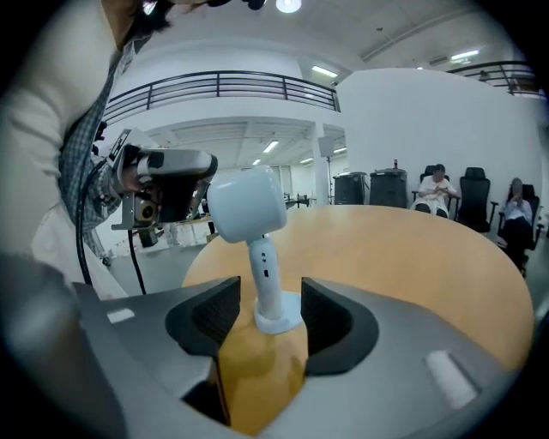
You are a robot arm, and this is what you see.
Tell me the distance from the camera to the spot at 253,95. Use metres.

2.07

What's the distance to the spot at 361,280 from the camera position? Use metres.

0.18

When you look at this photo, can you tell me which of the two, the spot at 286,152 or the spot at 388,174, is positioned farther away from the camera that took it?

spot at 286,152

Compute the depth of the spot at 357,225 in camera coordinates. Use metres.

0.43

How far does the camera sit from the spot at 185,135? Use metres.

2.42

Let me know the depth of the spot at 184,135. Use metres.

2.37

